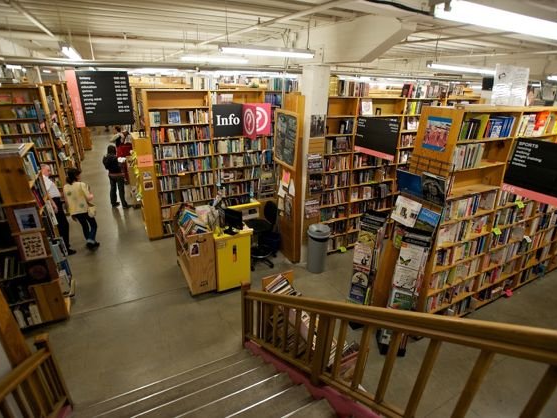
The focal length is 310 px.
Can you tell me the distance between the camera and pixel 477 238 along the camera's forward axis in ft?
15.2

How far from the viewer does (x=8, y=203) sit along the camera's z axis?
11.8 feet

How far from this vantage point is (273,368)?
10.2 feet

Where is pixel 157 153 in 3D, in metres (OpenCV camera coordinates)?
(-2.66, -1.22, 6.67)

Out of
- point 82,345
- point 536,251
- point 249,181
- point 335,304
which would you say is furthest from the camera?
point 249,181

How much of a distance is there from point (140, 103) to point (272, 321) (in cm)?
910

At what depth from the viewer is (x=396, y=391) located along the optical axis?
366cm

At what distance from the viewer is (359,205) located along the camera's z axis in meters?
6.95

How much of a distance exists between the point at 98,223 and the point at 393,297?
22.8ft

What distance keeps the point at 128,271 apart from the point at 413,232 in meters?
4.86

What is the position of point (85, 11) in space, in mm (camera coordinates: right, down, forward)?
(-3214, -3285, 5020)

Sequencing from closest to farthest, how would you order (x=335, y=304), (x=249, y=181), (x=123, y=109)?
1. (x=335, y=304)
2. (x=123, y=109)
3. (x=249, y=181)

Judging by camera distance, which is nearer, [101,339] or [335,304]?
[335,304]

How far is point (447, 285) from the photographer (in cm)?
454

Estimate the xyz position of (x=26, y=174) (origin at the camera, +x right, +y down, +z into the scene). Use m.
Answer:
(-3.09, -0.42, 3.67)

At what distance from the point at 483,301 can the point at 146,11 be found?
7340 millimetres

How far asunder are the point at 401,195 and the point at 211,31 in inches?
230

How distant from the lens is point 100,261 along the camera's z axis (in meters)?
5.92

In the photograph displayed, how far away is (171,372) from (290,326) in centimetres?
155

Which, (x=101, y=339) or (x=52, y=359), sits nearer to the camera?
(x=52, y=359)

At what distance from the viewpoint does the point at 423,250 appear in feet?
12.1

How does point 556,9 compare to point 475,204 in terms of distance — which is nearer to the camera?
point 475,204

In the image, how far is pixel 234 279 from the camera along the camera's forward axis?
5240 millimetres
